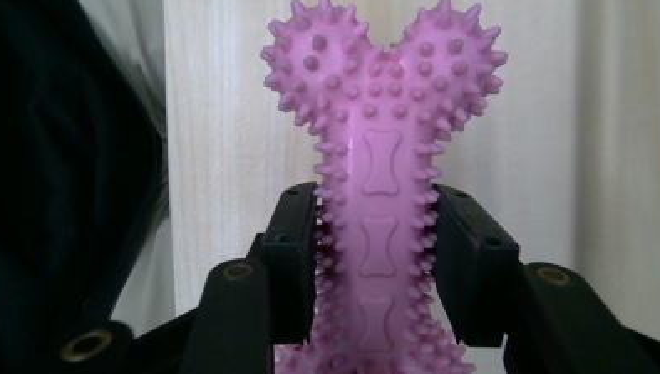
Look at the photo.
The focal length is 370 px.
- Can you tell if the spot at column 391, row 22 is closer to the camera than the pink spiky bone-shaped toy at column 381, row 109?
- No
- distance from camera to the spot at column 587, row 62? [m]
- 0.160 m
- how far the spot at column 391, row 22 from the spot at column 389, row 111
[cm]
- 11.2 cm
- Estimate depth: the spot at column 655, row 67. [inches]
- 6.2 in
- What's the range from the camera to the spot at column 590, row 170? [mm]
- 160 mm
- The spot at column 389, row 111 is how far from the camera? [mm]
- 73 mm
